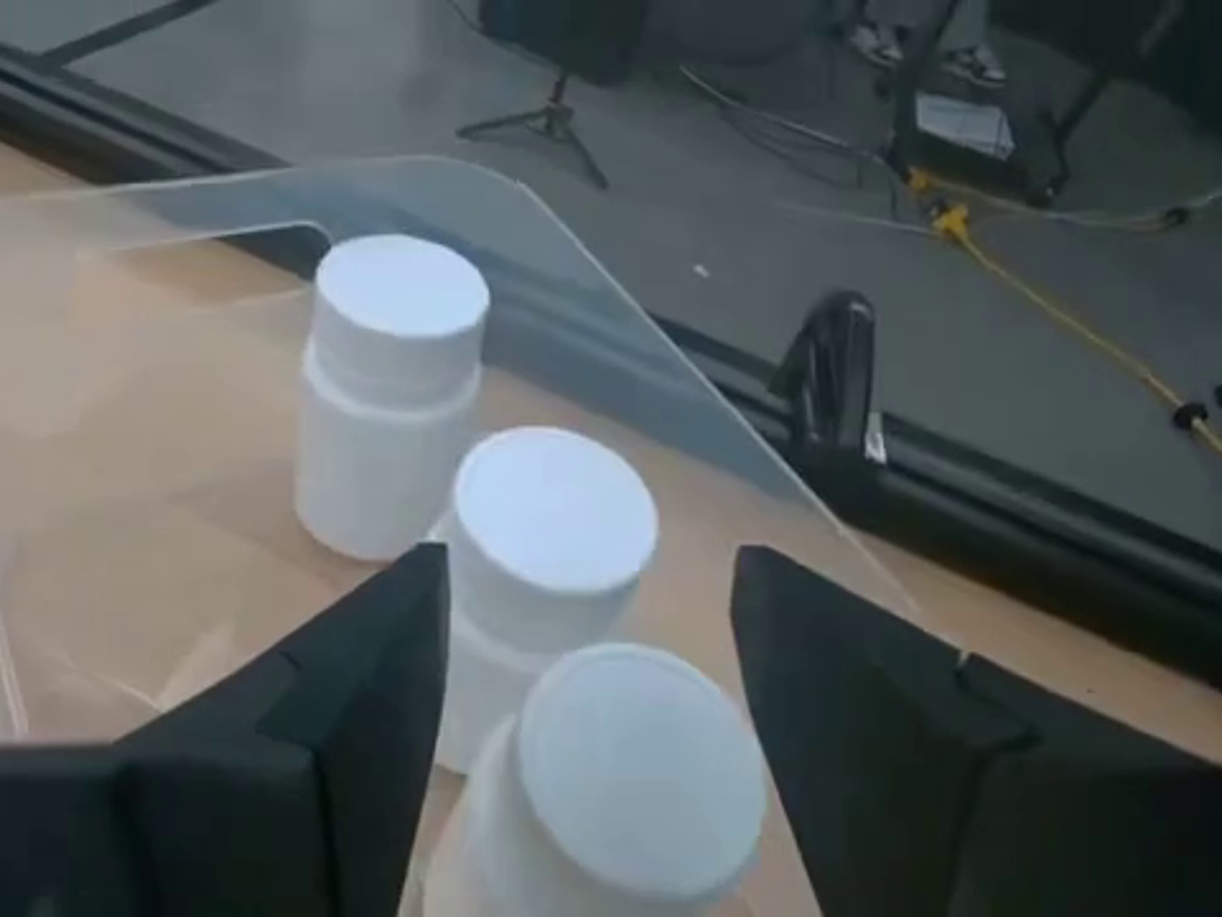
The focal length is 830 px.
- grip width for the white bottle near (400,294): 36 millimetres.
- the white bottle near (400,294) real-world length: 77 millimetres.
